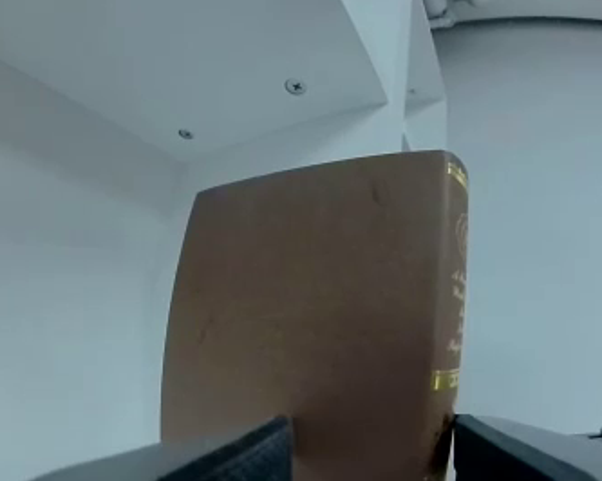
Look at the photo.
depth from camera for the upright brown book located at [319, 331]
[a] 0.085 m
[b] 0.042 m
a
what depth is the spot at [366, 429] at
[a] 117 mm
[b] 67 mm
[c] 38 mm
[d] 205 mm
b
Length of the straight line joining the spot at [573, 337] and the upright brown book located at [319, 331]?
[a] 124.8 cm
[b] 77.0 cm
b
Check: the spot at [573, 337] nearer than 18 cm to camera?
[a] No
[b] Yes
a
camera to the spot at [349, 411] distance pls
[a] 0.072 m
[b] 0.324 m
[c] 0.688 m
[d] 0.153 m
a
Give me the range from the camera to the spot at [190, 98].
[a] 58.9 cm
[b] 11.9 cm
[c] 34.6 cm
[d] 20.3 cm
d
